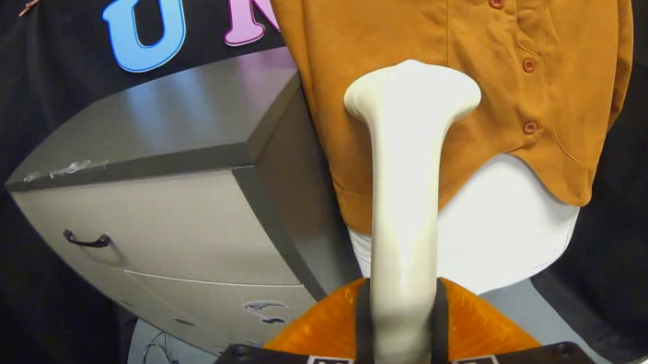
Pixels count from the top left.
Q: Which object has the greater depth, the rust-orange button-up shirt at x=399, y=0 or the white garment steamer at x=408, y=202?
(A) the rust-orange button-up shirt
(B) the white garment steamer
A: A
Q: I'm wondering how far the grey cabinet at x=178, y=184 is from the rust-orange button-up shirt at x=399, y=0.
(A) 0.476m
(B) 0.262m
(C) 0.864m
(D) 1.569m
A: B
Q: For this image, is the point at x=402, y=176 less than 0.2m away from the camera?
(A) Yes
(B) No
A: A
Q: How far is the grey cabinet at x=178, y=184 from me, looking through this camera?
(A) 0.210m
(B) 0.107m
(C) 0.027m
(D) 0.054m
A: A
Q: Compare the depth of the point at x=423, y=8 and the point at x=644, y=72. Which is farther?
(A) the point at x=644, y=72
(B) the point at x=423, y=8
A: A
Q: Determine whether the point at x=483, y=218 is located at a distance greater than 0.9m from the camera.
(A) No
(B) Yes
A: A
